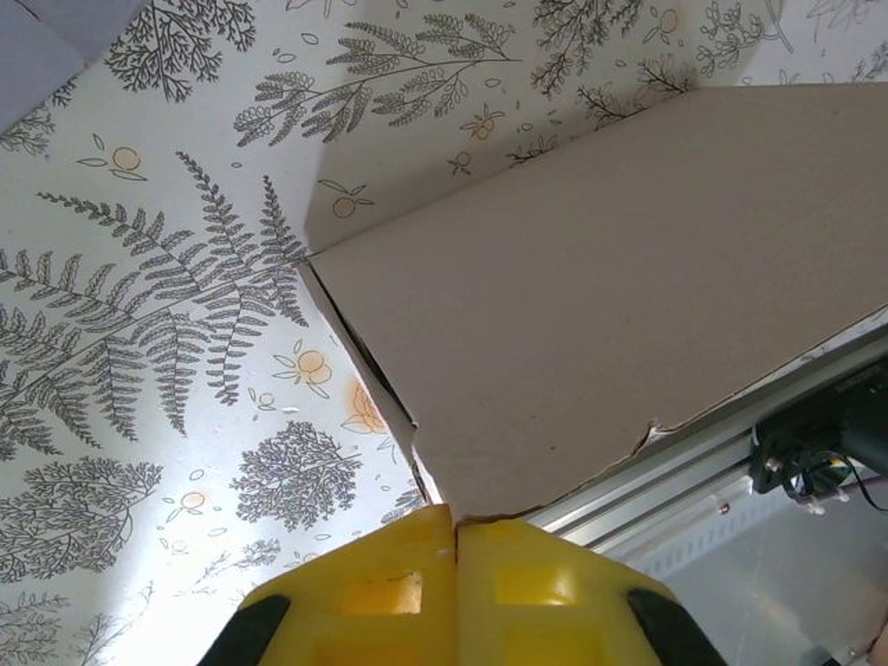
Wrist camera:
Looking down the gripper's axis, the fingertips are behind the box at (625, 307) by 4.5 cm.
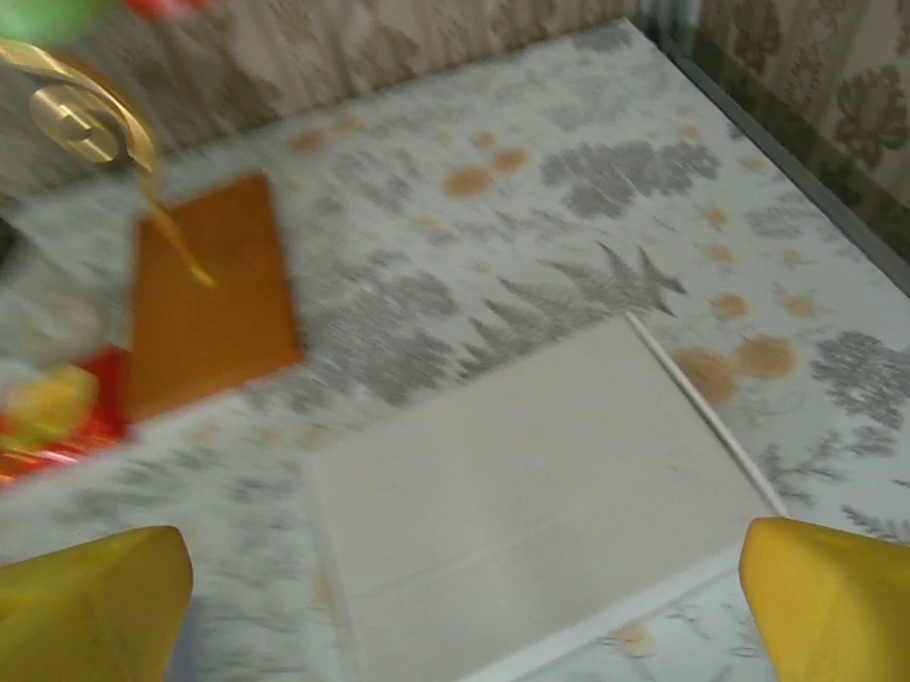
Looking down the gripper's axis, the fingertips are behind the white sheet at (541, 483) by 13.9 cm.
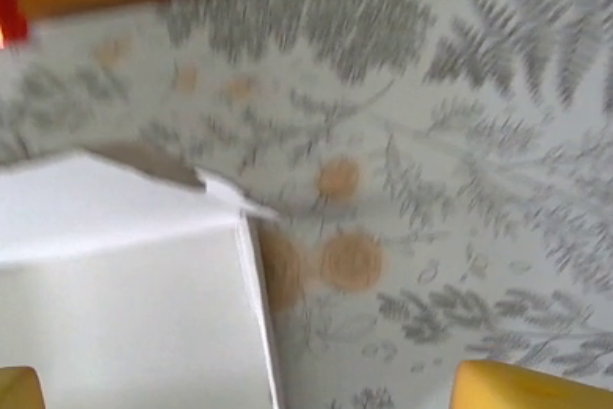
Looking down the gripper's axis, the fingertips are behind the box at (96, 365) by 15.9 cm.
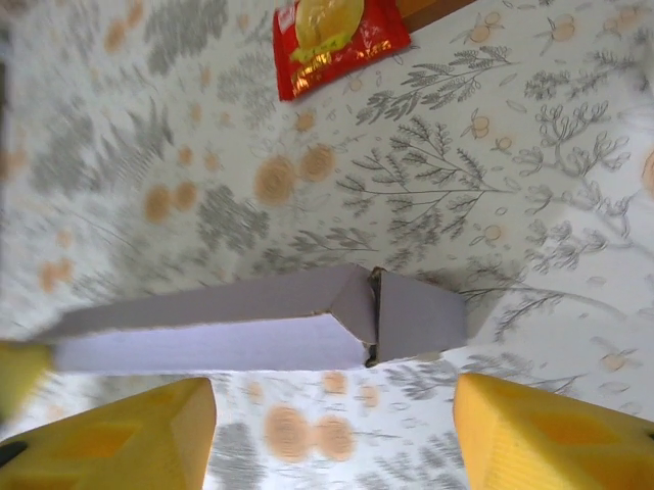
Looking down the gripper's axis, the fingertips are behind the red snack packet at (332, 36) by 26.1 cm.
